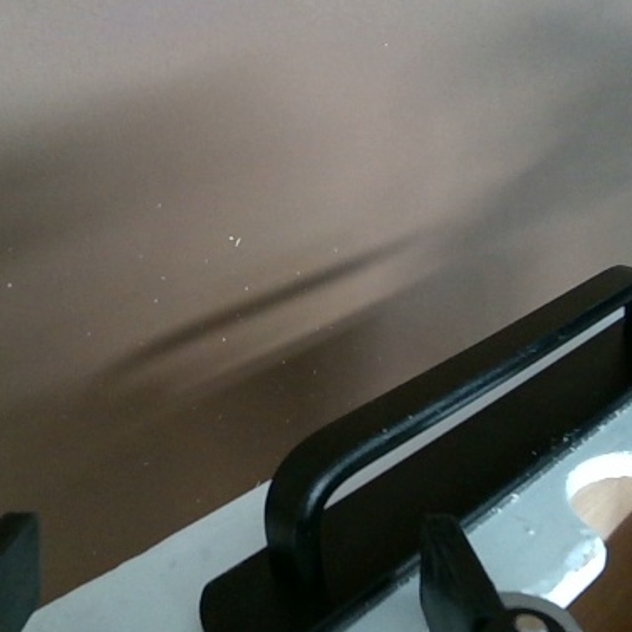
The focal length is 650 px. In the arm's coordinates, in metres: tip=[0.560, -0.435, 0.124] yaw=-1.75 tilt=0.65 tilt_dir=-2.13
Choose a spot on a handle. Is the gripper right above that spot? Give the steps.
Handle: at (386, 423)
Spot straight below the gripper: (65, 362)
Error right in the picture ≈ 0.042 m
Error up in the picture ≈ 0.022 m, after correcting for the viewing angle (in raw pixels, the point is below the landing spot)
Picture right, in the arm's axes = (cos(yaw), sin(yaw)) = (cos(-1.75), sin(-1.75)) = (-0.178, -0.984)
Picture up, in the arm's axes = (-sin(yaw), cos(yaw)) = (0.984, -0.178)
Move = error right × picture right + error up × picture up = 0.042 × (-0.178, -0.984) + 0.022 × (0.984, -0.178) = (0.014, -0.045) m
New position = tip + move = (0.560, -0.435) + (0.014, -0.045) = (0.574, -0.480) m
Distance to move = √(0.014² + (-0.045)²) = 0.047 m
Lined up (within 0.02 m)? 0.047 ≥ 0.02, so no
